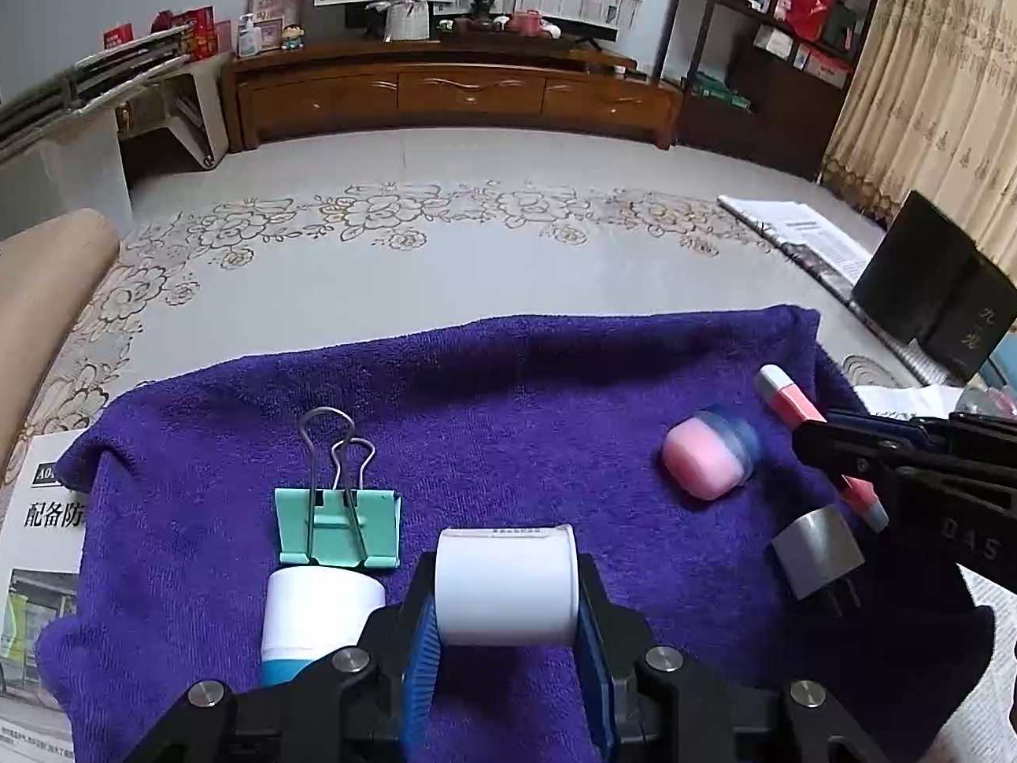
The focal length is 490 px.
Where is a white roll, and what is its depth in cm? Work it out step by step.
Pixel: (505, 586)
Edges: (434, 585), (577, 585)
Size in pixels = 577 − 434 = 143 px
Physical size ≈ 2.9 cm
Depth = focal length × physical size / size in pixels = 490 × 2.9 / 143 = 9.9 cm
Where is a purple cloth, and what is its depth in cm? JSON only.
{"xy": [505, 419], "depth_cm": 19.4}
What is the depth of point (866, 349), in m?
0.282
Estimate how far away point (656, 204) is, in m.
0.361
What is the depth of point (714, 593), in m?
0.158
